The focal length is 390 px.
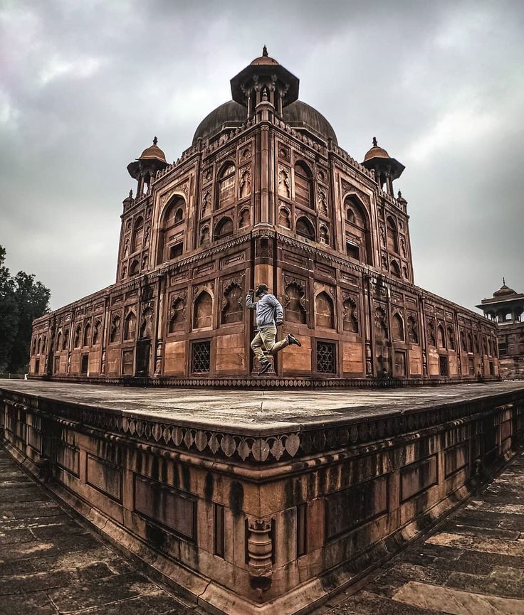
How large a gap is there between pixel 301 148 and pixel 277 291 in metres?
6.94

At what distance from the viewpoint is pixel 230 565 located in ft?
6.64

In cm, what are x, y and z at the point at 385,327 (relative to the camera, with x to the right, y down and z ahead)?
(531, 86, 1677)

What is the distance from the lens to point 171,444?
248cm

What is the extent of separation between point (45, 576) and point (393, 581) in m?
2.03

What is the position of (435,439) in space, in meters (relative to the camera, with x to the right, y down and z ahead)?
(1.59, 1.21, 3.58)

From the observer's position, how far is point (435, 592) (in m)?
2.14

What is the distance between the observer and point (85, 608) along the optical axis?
193 cm

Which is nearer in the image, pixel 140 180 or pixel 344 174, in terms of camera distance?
pixel 344 174

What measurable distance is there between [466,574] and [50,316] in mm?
28997

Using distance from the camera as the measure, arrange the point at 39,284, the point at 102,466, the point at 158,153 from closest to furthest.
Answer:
the point at 102,466
the point at 158,153
the point at 39,284

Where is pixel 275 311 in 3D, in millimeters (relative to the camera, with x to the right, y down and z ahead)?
(356, 91, 9992)

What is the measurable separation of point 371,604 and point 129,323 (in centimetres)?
1732

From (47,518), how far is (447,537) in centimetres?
331

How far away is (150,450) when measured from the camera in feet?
8.59

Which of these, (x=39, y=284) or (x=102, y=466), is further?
(x=39, y=284)

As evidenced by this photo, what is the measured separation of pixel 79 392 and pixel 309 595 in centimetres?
599

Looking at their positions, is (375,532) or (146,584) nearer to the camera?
(146,584)

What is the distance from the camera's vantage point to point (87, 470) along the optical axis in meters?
3.55

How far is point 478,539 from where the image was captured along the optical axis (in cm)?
297

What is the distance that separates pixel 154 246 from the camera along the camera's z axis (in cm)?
1830

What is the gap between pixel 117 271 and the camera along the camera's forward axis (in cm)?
2241

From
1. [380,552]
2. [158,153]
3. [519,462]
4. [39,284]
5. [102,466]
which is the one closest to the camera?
[380,552]
